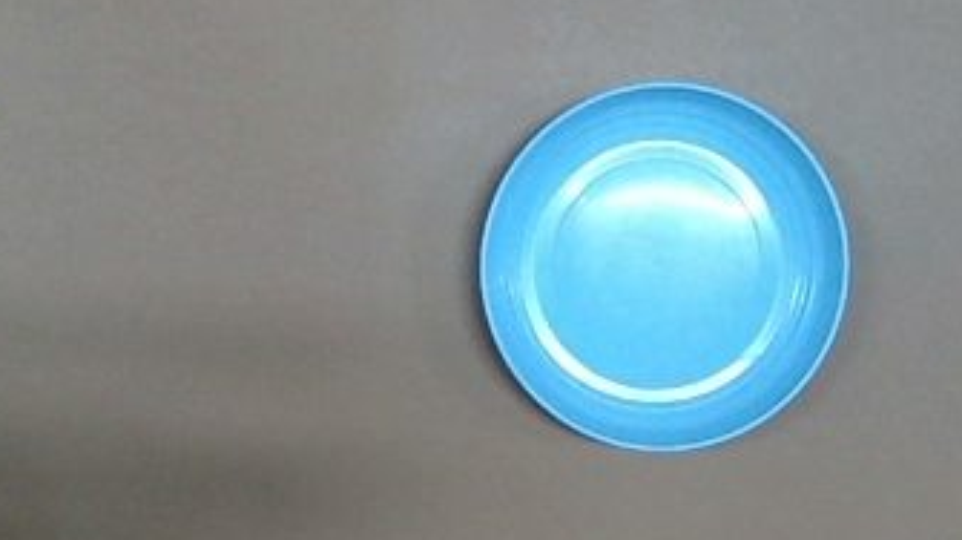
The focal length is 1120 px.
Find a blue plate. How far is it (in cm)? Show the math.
Position in the image: (661, 245)
Opposite edges: (481, 267), (848, 267)
Span in pixels = 848 - 481 = 367 px
Actual span: about 19.7 cm
Depth = focal length * actual span / span in pixels = 1120 * 19.7 / 367 = 60.1 cm
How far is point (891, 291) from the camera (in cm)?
61.8
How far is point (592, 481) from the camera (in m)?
0.622
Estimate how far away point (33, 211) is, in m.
0.613
